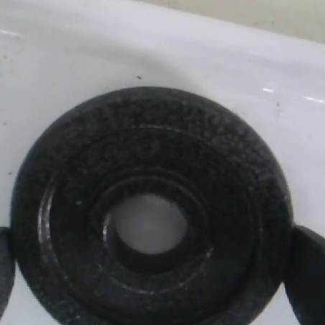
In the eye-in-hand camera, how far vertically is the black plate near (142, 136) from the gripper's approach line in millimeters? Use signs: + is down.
-42
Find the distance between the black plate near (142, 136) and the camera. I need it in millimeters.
101
